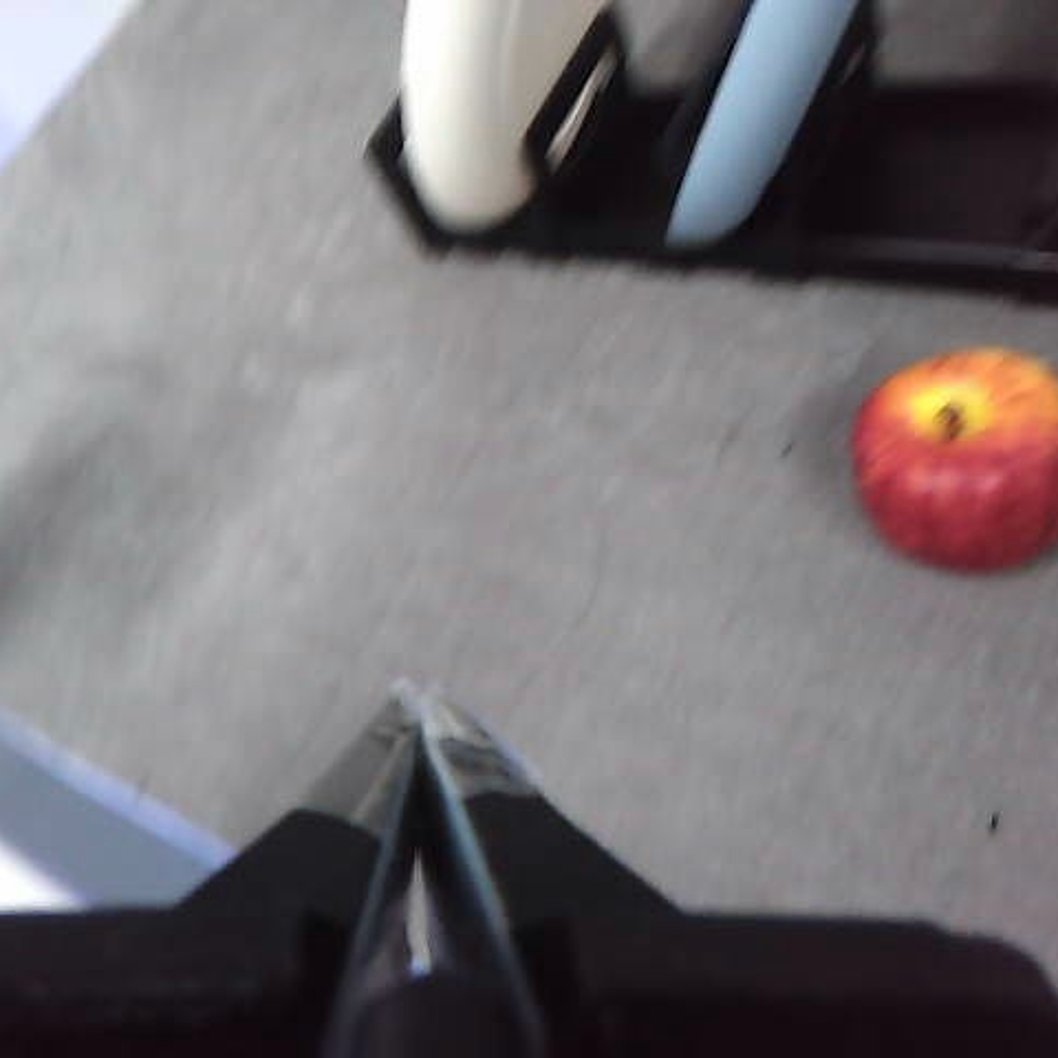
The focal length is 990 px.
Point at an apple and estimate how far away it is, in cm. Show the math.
Location: (968, 441)
Edges: (968, 351), (968, 569)
Size in the image = 569 - 351 = 218 px
Physical size ≈ 7.4 cm
Distance = focal length × physical size / size in the image = 990 × 7.4 / 218 = 33.6 cm
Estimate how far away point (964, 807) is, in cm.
32.6
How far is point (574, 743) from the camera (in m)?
0.394
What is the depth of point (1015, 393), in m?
0.321
